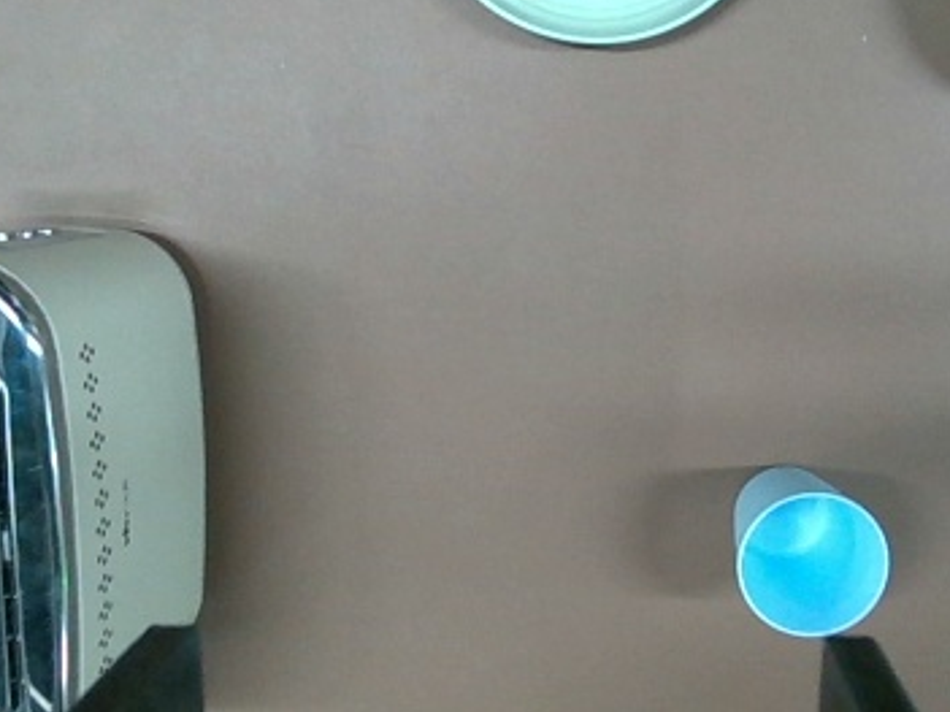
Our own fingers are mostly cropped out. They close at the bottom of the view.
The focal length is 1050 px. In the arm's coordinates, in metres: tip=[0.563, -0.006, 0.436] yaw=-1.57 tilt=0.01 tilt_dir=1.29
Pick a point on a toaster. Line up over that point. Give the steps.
Toaster: at (4, 372)
Going straight down, the gripper lands at: (572, 339)
Gap right in the picture ~ -0.230 m
Gap up in the picture ~ 0.013 m (as if seen from straight overhead; perspective puts the point's pixel below the landing spot)
Picture right, in the arm's axes = (cos(yaw), sin(yaw)) = (cos(-1.57), sin(-1.57)) = (0.001, -1.000)
Picture up, in the arm's axes = (-sin(yaw), cos(yaw)) = (1.000, 0.001)
Move = gap right * picture right + gap up * picture up = -0.230 * (0.001, -1.000) + 0.013 * (1.000, 0.001) = (0.013, 0.230) m
Target = tip + move = (0.563, -0.006) + (0.013, 0.230) = (0.576, 0.224) m
Distance to move = sqrt(0.013**2 + 0.230**2) = 0.230 m
Already lined up (within 0.02 m)? 0.230 >= 0.02, so no
